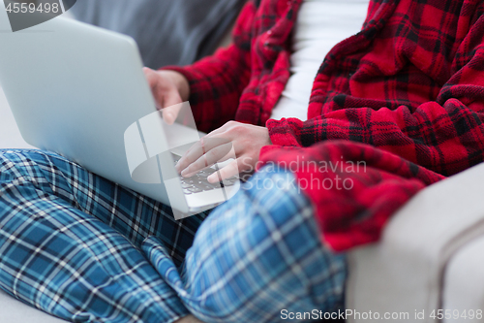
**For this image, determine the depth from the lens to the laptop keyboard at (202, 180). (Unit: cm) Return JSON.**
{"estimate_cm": 97.0}

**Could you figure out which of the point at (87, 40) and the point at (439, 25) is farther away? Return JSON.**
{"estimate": "point at (439, 25)"}

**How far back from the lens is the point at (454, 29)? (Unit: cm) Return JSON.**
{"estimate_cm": 111.4}

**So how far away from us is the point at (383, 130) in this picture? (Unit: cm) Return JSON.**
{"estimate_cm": 97.9}

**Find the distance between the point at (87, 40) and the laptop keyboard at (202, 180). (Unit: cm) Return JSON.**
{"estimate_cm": 29.1}

